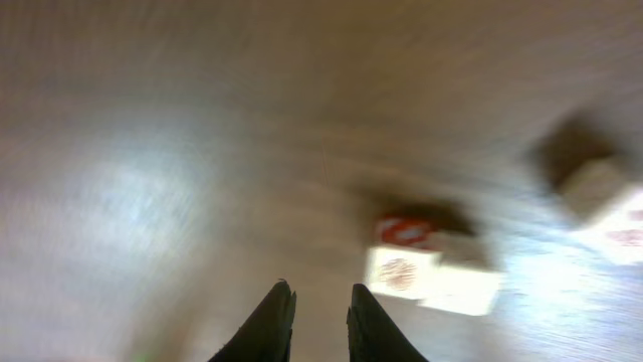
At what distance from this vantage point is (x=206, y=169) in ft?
0.646

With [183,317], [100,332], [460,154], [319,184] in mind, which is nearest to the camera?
[460,154]

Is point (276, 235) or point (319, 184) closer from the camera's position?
point (319, 184)

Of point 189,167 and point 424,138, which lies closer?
point 424,138

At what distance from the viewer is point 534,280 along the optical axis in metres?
0.182

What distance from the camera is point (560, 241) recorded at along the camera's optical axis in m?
0.170

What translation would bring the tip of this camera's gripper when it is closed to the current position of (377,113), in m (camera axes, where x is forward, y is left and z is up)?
(0.068, -0.029, 0.068)

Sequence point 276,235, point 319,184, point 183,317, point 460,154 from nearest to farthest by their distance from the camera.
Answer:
point 460,154
point 319,184
point 276,235
point 183,317

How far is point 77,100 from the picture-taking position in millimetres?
195

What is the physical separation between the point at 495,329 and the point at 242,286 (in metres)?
0.168

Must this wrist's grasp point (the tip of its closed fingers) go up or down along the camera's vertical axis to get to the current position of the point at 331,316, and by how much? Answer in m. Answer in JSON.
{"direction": "down", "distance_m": 0.060}

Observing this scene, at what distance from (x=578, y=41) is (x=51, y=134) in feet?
0.962

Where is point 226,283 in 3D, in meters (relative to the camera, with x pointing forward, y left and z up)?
(0.232, 0.066, -0.074)

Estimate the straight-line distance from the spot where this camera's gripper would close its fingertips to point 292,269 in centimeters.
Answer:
12.4

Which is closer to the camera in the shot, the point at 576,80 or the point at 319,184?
the point at 576,80

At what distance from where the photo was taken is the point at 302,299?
0.224 meters

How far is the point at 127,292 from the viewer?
0.260m

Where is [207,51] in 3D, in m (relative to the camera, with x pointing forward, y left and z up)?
(0.168, 0.057, 0.066)

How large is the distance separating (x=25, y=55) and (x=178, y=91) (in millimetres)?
98

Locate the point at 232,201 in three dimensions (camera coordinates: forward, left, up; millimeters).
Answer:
(202, 53, -14)

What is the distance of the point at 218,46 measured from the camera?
6.52 inches

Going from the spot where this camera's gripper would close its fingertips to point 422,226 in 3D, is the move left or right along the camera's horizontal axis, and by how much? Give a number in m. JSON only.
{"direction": "right", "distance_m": 0.057}

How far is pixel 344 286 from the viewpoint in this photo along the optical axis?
21.2cm

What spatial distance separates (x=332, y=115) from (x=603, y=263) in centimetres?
16.3

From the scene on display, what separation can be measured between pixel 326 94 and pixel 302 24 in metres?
0.034

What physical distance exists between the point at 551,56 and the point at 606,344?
0.172 metres

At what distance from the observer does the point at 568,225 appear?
16.6 centimetres
